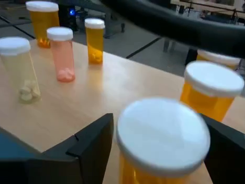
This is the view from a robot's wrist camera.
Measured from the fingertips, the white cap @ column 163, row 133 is 3.7 cm away.
